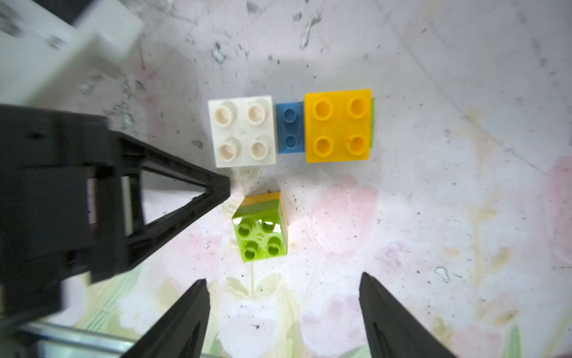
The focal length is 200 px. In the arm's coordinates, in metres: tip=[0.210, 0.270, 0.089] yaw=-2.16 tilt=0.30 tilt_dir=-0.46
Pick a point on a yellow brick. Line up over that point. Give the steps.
Yellow brick: pixel (336, 112)
Spot straight below the gripper: (286, 246)
Gap right in the picture ≈ 0.023 m
Gap up in the picture ≈ 0.078 m
Picture right, in the arm's axes = (cos(yaw), sin(yaw)) = (cos(-2.16), sin(-2.16)) = (-0.556, -0.831)
Picture up, in the arm's axes = (-sin(yaw), cos(yaw)) = (0.831, -0.556)
Move = gap right × picture right + gap up × picture up = 0.023 × (-0.556, -0.831) + 0.078 × (0.831, -0.556) = (0.052, -0.062) m
Target = tip + move = (0.210, 0.270) + (0.052, -0.062) = (0.262, 0.208) m
Distance to move = √(0.052² + (-0.062)²) = 0.081 m
Already lined up (within 0.02 m)? 0.081 ≥ 0.02, so no
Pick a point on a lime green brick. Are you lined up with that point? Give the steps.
Lime green brick: pixel (259, 219)
Spot straight below the gripper: (286, 246)
Gap right in the picture ≈ -0.018 m
Gap up in the picture ≈ 0.018 m
Picture right, in the arm's axes = (cos(yaw), sin(yaw)) = (cos(-2.16), sin(-2.16)) = (-0.556, -0.831)
Picture up, in the arm's axes = (-sin(yaw), cos(yaw)) = (0.831, -0.556)
Move = gap right × picture right + gap up × picture up = -0.018 × (-0.556, -0.831) + 0.018 × (0.831, -0.556) = (0.025, 0.005) m
Target = tip + move = (0.210, 0.270) + (0.025, 0.005) = (0.235, 0.275) m
Distance to move = √(0.025² + 0.005²) = 0.025 m
Lined up (within 0.02 m)? 0.025 ≥ 0.02, so no
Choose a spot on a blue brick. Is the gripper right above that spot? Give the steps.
Blue brick: pixel (293, 128)
Spot straight below the gripper: (286, 246)
Gap right in the picture ≈ 0.003 m
Gap up in the picture ≈ 0.072 m
Picture right, in the arm's axes = (cos(yaw), sin(yaw)) = (cos(-2.16), sin(-2.16)) = (-0.556, -0.831)
Picture up, in the arm's axes = (-sin(yaw), cos(yaw)) = (0.831, -0.556)
Move = gap right × picture right + gap up × picture up = 0.003 × (-0.556, -0.831) + 0.072 × (0.831, -0.556) = (0.058, -0.043) m
Target = tip + move = (0.210, 0.270) + (0.058, -0.043) = (0.268, 0.227) m
Distance to move = √(0.058² + (-0.043)²) = 0.072 m
Lined up (within 0.02 m)? 0.072 ≥ 0.02, so no
